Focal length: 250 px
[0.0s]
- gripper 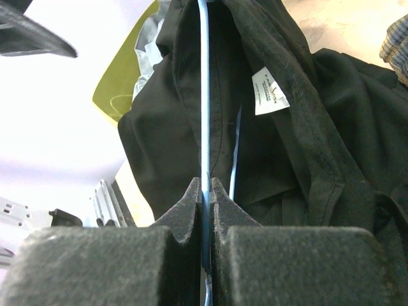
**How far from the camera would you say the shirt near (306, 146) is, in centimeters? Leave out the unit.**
16.1

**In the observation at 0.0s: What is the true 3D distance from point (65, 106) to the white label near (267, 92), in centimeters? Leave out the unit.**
60.1

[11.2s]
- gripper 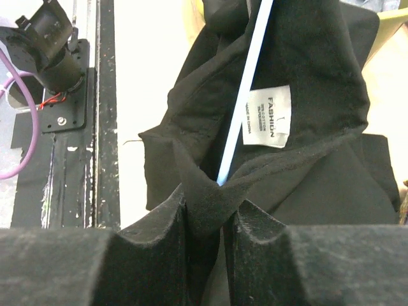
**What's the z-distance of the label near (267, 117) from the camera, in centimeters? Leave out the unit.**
13.1

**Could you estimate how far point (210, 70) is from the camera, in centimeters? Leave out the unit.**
14.4

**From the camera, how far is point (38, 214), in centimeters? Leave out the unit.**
34.7

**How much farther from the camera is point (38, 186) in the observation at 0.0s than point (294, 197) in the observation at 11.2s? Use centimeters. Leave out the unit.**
33.8

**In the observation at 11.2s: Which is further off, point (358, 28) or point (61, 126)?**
point (61, 126)

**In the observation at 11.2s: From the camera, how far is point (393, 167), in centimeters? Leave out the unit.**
36.7

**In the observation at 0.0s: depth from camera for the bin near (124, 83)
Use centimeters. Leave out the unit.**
62.5

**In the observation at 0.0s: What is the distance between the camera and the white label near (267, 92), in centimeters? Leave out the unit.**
17.5

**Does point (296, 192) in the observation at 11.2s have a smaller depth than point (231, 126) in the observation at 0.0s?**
no

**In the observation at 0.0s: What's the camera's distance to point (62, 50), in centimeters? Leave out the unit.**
15.6

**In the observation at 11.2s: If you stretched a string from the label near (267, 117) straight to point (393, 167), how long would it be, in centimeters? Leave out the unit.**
34.1

